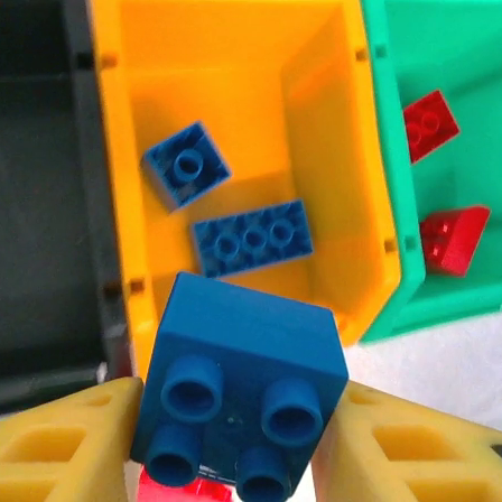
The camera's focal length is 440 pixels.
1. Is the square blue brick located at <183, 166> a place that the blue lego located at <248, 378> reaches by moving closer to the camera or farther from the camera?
farther
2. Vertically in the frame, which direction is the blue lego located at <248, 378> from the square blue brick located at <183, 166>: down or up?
down
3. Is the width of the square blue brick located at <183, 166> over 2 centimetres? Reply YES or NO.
YES
